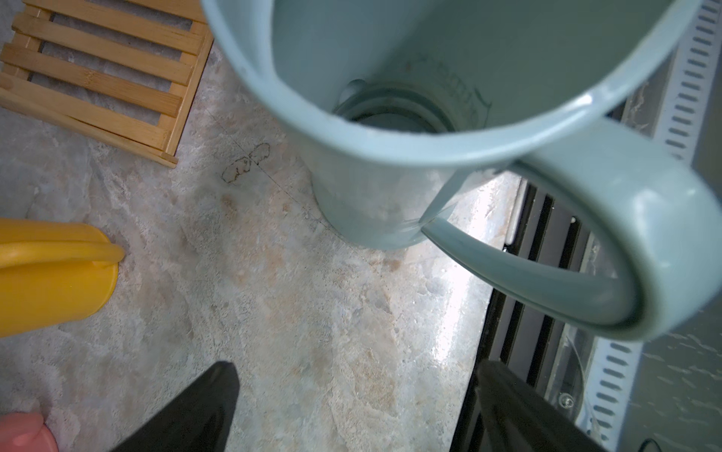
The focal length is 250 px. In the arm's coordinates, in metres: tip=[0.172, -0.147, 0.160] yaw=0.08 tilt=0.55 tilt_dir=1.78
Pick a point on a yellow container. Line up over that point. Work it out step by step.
Yellow container: at (58, 259)
Going straight down, the gripper lands at: (369, 297)
Offset right in the image ≈ -0.228 m
Offset up in the image ≈ 0.038 m
Image right, in the arm's axes = (cos(yaw), sin(yaw)) = (cos(0.08), sin(0.08)) = (0.997, 0.080)
Image up, in the arm's axes = (-sin(yaw), cos(yaw)) = (-0.080, 0.997)
Move = offset right × image right + offset up × image up = -0.228 × (0.997, 0.080) + 0.038 × (-0.080, 0.997) = (-0.230, 0.020) m
New position = tip + move = (0.172, -0.147) + (-0.230, 0.020) = (-0.058, -0.127) m
Length of the move = √((-0.230)² + 0.020²) = 0.231 m
Lined up before moving (within 0.02 m)? 0.231 ≥ 0.02, so no
